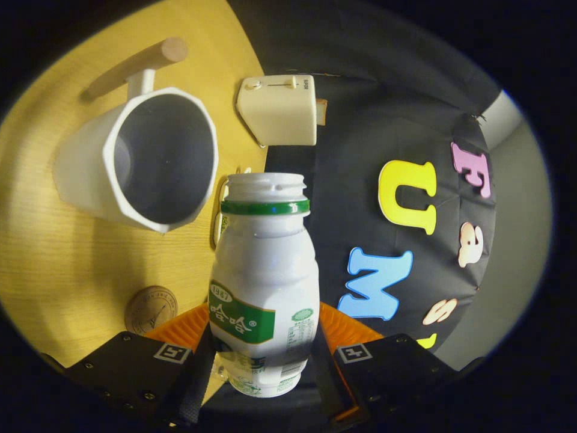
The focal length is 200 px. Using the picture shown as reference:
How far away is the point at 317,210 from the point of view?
30.25 inches

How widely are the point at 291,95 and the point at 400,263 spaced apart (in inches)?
30.89

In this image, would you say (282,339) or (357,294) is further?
(357,294)

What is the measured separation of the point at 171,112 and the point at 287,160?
73.2 cm

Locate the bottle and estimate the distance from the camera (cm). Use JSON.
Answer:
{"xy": [264, 264], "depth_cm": 7.7}

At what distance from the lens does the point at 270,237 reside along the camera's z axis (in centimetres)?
8.0

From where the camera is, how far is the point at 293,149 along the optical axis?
2.673 ft

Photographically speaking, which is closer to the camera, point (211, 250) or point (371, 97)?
point (211, 250)

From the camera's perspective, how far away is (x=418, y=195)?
755mm

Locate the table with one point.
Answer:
[52,270]

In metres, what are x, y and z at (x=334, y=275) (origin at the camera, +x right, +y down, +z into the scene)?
(0.184, 0.259, 0.726)

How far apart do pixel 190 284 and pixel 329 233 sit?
21.88 inches

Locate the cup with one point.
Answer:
(142, 159)

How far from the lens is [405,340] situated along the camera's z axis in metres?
0.07

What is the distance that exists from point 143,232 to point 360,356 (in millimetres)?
266

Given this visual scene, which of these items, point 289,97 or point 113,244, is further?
point 289,97

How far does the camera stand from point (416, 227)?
2.414ft

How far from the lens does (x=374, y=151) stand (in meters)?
0.79

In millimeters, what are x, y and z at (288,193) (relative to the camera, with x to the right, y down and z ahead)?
(0, -11, 85)

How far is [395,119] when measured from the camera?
813 mm
